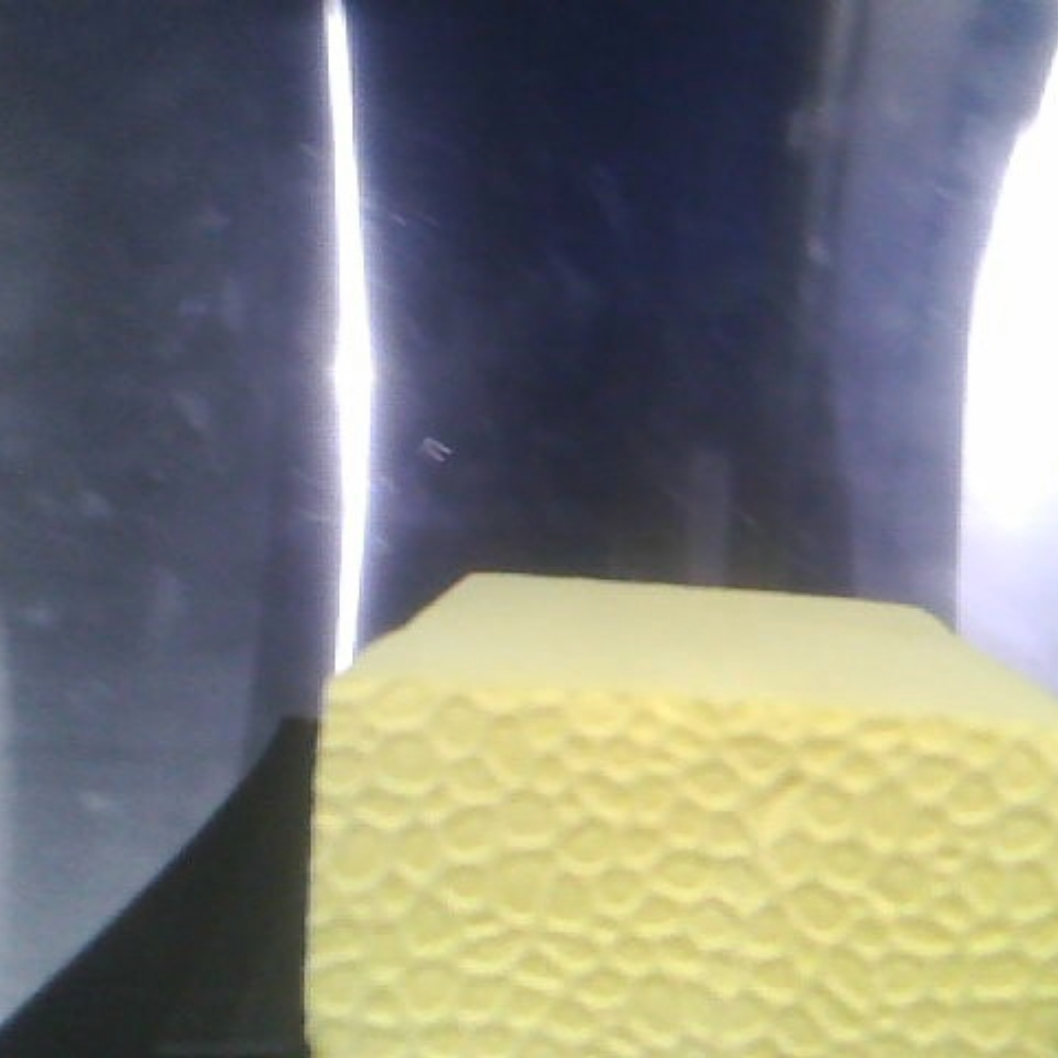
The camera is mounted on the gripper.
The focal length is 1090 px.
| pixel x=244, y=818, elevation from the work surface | 9 cm |
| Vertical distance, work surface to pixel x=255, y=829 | 9 cm |
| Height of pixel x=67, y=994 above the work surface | 11 cm |
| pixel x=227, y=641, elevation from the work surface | 0 cm |
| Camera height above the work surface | 19 cm |
